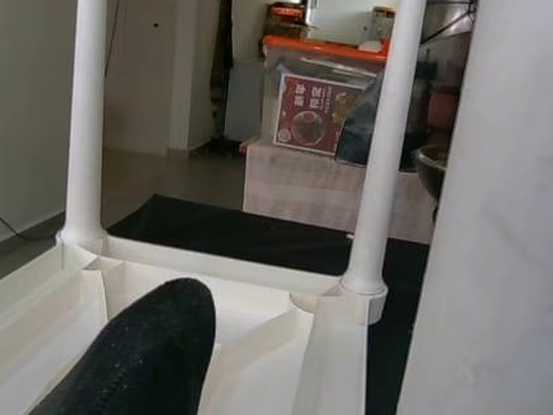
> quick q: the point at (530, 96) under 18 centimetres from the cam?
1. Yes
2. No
1
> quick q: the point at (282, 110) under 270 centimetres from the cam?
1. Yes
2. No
1
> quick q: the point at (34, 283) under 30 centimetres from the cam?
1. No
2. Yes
1
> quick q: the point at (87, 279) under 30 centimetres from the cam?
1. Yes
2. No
2
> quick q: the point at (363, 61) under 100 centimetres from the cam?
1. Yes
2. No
2
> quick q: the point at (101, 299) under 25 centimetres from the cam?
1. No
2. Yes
1
